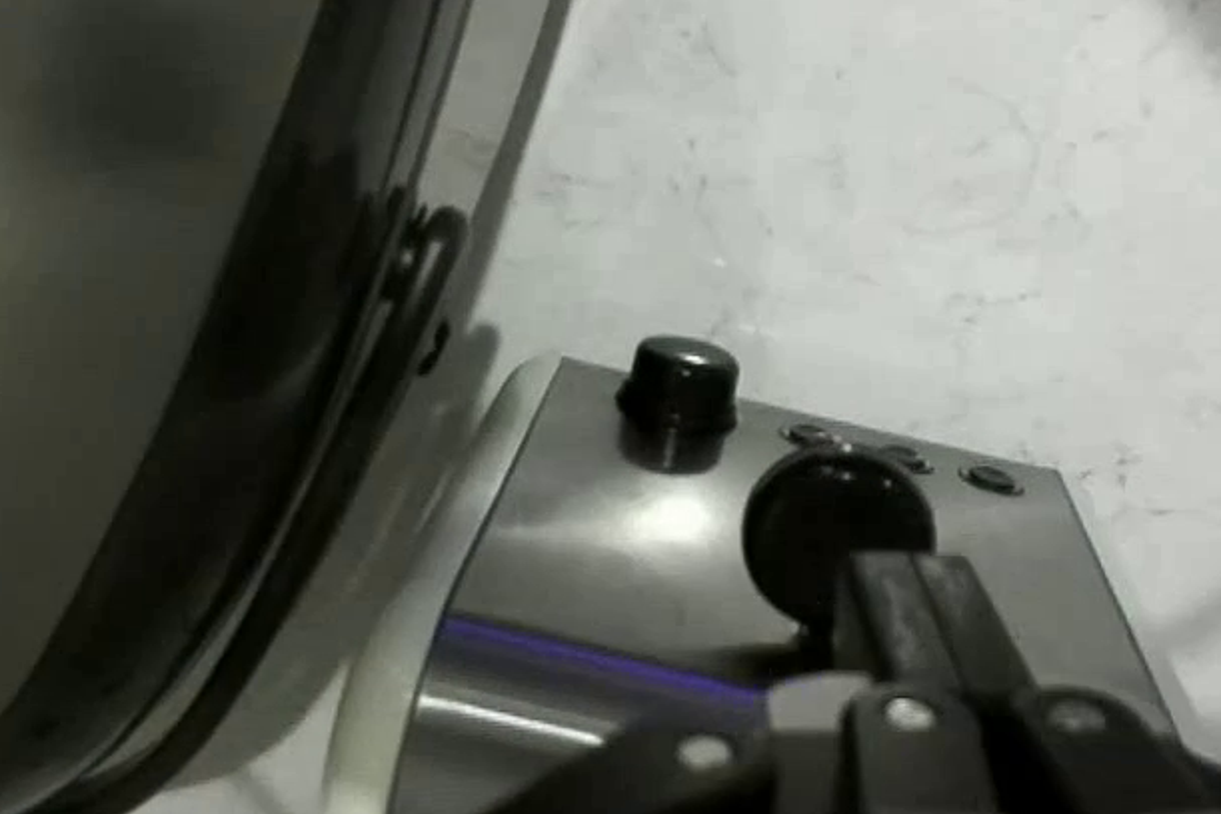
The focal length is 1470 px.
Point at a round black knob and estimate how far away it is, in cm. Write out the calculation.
Pixel: (682, 385)
Opposite edges: (620, 387), (736, 387)
Apparent size = 736 - 620 = 116 px
Real size ~ 2.7 cm
Depth = focal length * real size / apparent size = 1470 * 2.7 / 116 = 34.2 cm
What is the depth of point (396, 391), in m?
0.269
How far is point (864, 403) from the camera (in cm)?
39.5
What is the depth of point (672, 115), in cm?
37.2
